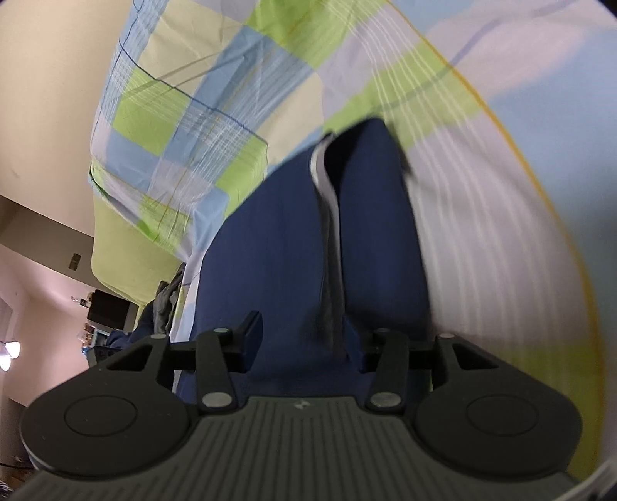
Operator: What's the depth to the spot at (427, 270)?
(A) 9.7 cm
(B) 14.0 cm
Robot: (B) 14.0 cm
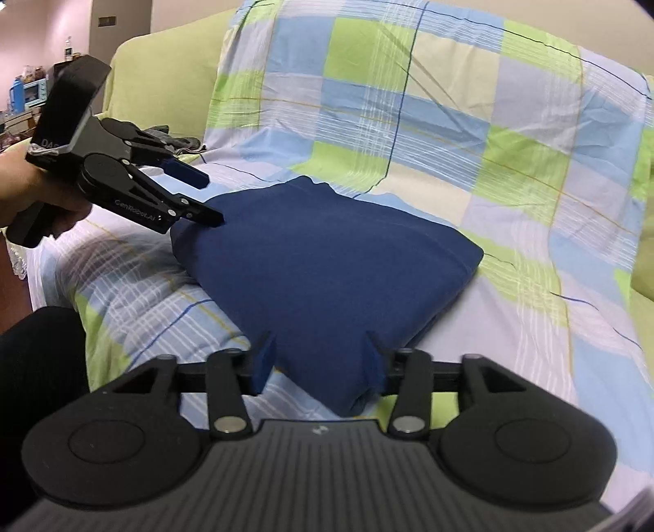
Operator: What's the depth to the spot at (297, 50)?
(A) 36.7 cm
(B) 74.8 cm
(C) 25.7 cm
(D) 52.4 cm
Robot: (D) 52.4 cm
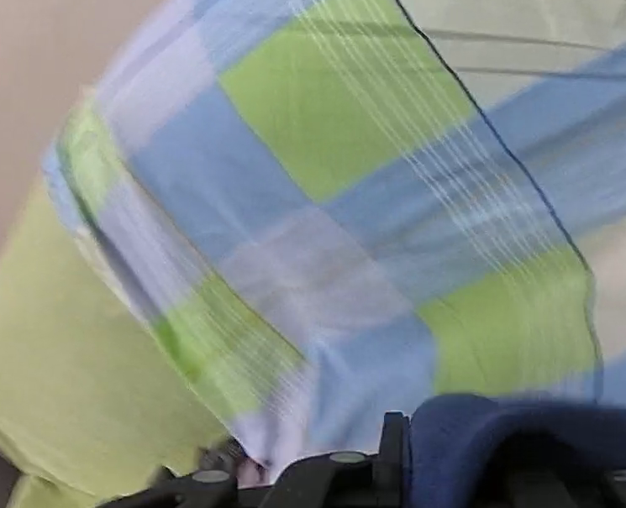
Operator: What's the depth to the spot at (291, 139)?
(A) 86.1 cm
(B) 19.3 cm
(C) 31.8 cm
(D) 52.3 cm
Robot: (D) 52.3 cm
